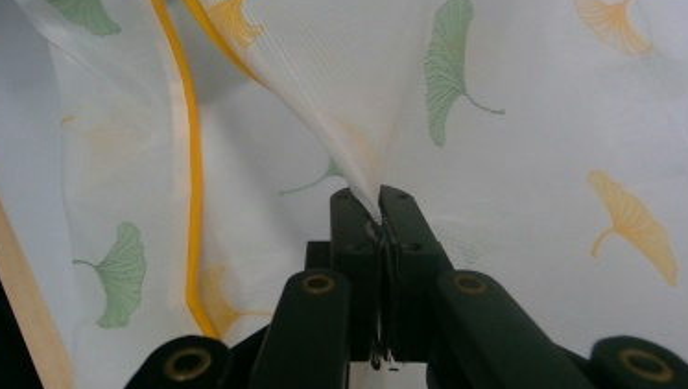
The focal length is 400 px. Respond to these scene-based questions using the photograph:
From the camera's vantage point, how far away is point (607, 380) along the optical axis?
0.055m

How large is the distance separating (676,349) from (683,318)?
0.014m

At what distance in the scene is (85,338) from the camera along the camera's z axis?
207mm

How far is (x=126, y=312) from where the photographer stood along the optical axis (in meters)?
0.207

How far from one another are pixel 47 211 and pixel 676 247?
13.14 inches

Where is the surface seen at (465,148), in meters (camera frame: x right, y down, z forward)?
(0.064, -0.024, 0.213)

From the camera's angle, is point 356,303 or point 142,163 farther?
point 142,163

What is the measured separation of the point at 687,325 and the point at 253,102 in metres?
0.240

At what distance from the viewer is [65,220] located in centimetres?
23.1

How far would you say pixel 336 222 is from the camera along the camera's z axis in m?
0.094

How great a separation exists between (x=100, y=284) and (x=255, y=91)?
5.42 inches

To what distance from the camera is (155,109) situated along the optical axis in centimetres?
23.9

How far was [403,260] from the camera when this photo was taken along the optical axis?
7.8 cm

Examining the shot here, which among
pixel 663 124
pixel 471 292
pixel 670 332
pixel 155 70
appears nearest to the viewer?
pixel 471 292

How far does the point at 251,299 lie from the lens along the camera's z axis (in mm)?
203

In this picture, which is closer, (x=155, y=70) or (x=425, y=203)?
(x=425, y=203)

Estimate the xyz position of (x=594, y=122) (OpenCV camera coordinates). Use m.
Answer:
(0.131, -0.037, 0.211)

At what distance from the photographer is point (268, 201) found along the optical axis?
217 millimetres

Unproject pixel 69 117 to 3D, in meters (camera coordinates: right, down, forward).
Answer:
(-0.169, -0.048, 0.241)

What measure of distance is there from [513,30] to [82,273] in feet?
0.910

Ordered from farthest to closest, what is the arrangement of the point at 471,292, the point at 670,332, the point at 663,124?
1. the point at 663,124
2. the point at 670,332
3. the point at 471,292

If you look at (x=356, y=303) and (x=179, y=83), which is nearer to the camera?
(x=356, y=303)

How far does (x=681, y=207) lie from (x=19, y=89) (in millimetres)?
387
